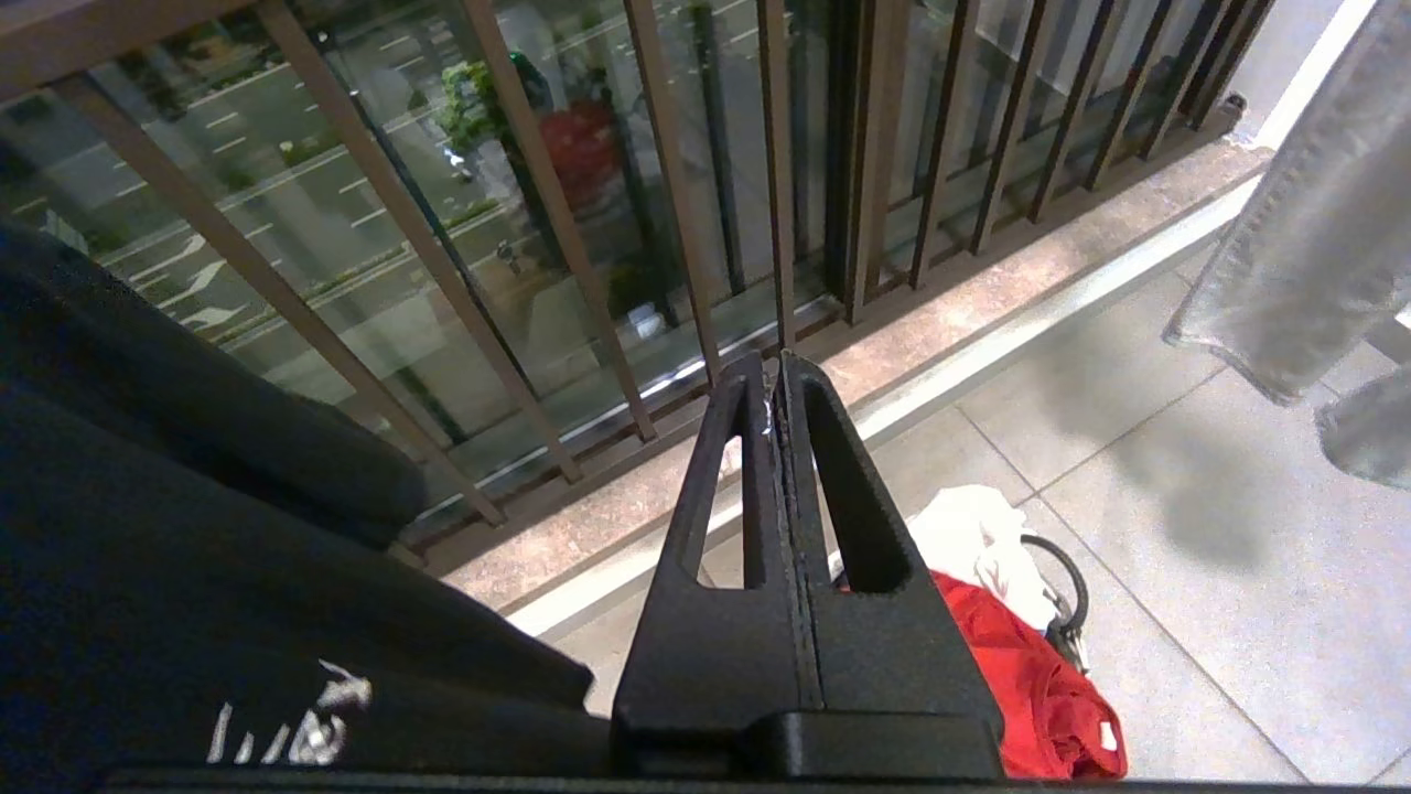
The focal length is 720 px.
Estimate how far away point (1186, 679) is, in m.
1.12
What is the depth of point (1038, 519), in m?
1.27
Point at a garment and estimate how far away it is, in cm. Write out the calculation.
Location: (967, 527)
Opposite edges: (973, 584), (1016, 510)
Size in the image = √((1016 - 973)² + (584 - 510)²) = 86 px
Real size ≈ 11.1 cm
Distance = focal length × real size / size in the image = 720 × 11.1 / 86 = 92.9 cm
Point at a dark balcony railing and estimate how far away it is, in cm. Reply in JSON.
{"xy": [482, 207], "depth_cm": 72.6}
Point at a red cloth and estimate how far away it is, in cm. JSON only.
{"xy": [1055, 709], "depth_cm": 83.6}
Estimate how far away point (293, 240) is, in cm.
65.3
